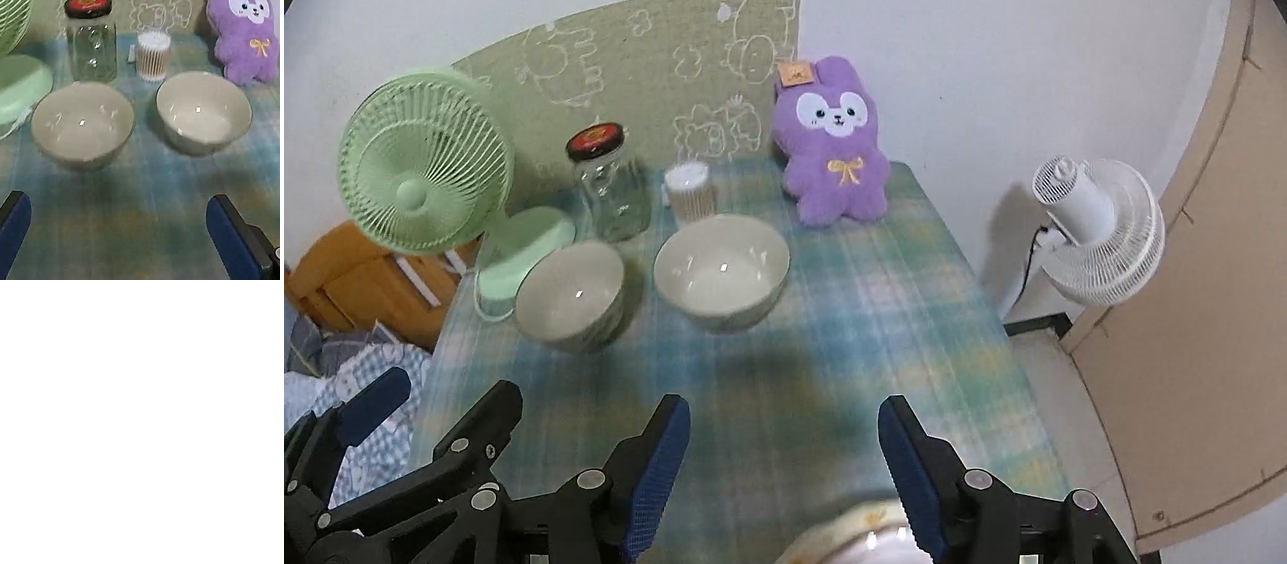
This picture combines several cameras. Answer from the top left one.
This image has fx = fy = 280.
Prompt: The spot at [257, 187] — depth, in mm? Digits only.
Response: 350

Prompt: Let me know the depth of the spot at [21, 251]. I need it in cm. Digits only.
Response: 28.2

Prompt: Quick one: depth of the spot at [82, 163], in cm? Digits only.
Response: 29.1

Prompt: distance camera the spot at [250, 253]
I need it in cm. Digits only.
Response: 7.7

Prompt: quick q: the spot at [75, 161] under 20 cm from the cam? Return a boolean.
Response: false

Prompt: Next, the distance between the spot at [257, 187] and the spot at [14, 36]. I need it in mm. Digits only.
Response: 370

